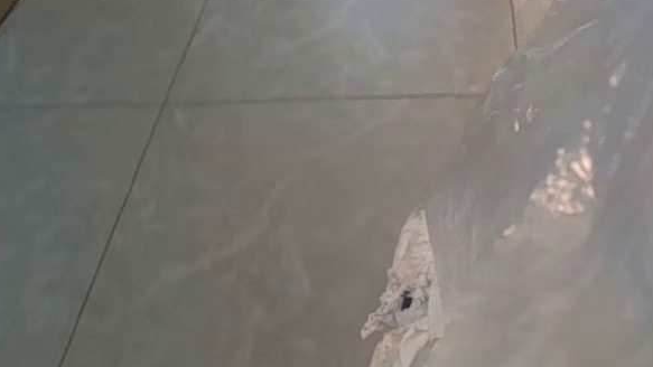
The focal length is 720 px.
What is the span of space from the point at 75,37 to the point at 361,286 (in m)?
0.863

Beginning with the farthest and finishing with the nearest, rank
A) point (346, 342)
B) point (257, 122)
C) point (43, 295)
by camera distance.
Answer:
point (257, 122) → point (43, 295) → point (346, 342)

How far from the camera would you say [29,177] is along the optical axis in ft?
3.973

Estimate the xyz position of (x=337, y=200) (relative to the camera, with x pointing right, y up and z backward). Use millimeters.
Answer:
(19, -27, -1080)

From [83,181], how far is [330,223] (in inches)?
16.07

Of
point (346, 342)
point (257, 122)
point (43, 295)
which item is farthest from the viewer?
point (257, 122)

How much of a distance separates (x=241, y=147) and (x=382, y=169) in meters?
0.238

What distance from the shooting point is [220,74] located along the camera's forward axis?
135.0 centimetres

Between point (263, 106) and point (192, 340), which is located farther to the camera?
point (263, 106)

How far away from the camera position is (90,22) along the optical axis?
5.051 feet

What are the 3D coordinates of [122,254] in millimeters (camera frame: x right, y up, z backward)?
(-283, -102, -1059)

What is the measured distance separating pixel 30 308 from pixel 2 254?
4.79 inches

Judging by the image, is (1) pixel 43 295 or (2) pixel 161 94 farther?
(2) pixel 161 94

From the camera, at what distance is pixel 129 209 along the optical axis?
1.128 m

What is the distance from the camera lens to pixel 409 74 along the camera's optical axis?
4.202 feet

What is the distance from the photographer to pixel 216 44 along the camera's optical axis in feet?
4.676

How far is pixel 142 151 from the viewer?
122.2cm

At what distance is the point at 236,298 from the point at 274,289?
5.1cm

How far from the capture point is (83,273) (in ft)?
3.424

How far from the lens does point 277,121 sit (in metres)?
1.233

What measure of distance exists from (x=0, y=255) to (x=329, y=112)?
1.763 feet

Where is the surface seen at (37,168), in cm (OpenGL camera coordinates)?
(-45.4, 2.0, -122.7)
